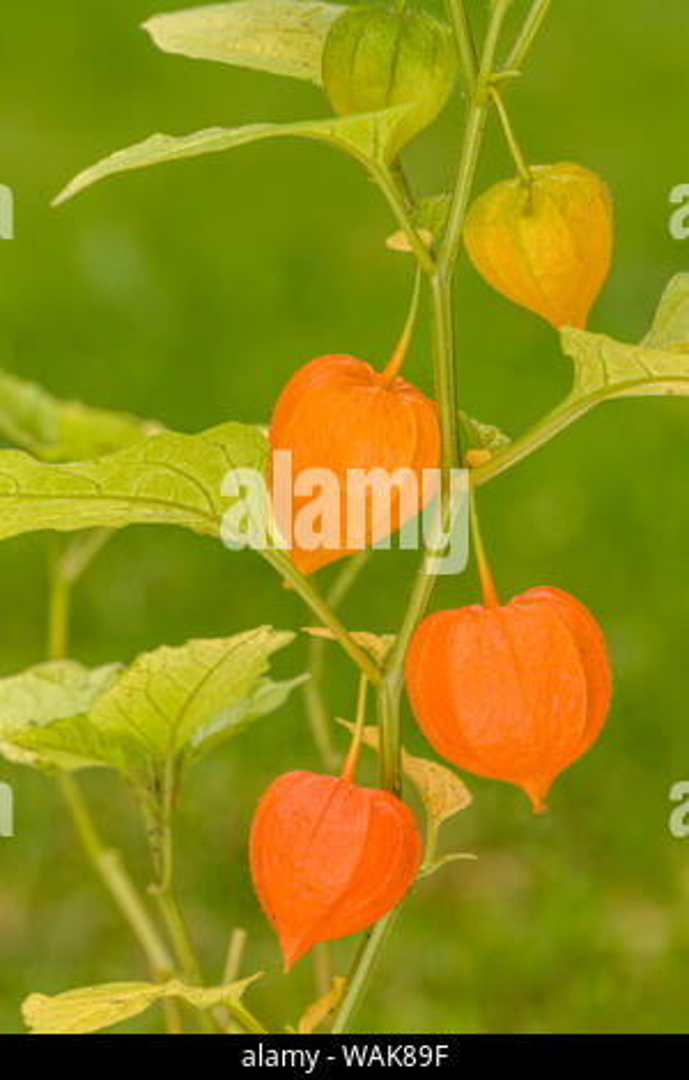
- Is it more than 20 cm from the camera to the green leaf at [219, 139]? Yes or no?
= yes
- Compute the depth of the orange lantern husk at [347, 449] in camera coordinates. Answer in centimetres. Number only.
= 54.6
- Camera-to-surface at [161, 759] range (centimetres)? Number only.
= 68.0
